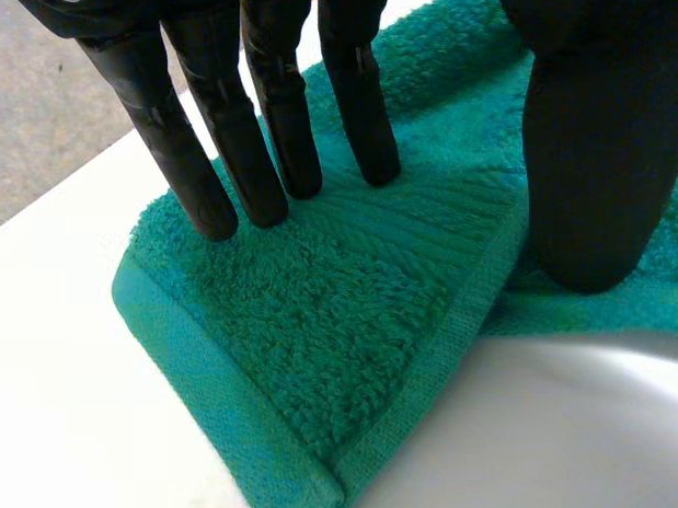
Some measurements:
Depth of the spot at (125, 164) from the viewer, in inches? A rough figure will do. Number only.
19
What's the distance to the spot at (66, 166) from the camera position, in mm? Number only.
550
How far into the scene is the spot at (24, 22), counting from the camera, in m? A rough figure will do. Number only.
0.49
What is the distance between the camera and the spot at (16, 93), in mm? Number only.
502
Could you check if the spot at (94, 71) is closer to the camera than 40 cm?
no
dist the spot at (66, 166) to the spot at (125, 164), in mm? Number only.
122
